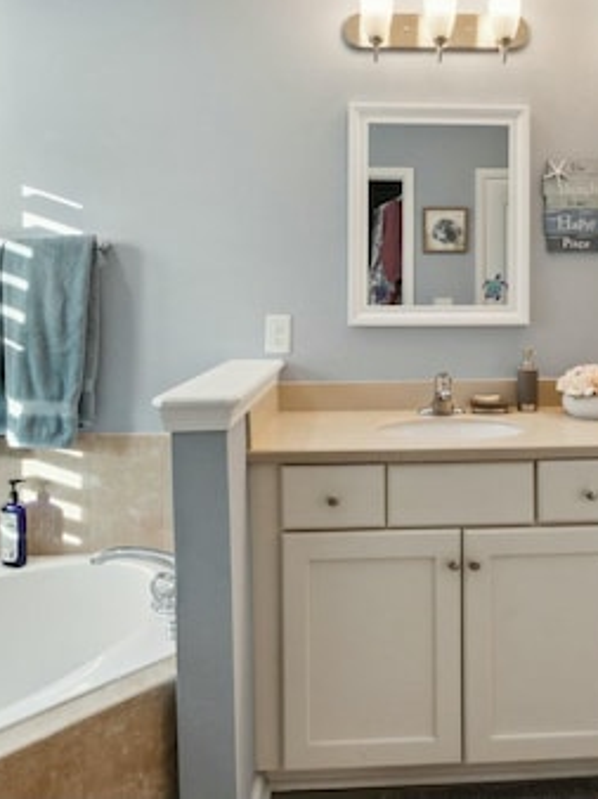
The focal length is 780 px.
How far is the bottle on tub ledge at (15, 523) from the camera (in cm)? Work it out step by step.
Edge pixels: (13, 478), (13, 568)
True size ≈ 27.4 cm
Size in the image = 568 - 478 = 90 px
Depth = focal length · true size / size in the image = 780 · 27.4 / 90 = 237.5 cm
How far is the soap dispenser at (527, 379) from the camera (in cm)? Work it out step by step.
Edge pixels: (527, 349), (527, 411)
True size ≈ 19.9 cm
Size in the image = 411 - 349 = 62 px
Depth = focal length · true size / size in the image = 780 · 19.9 / 62 = 250.4 cm
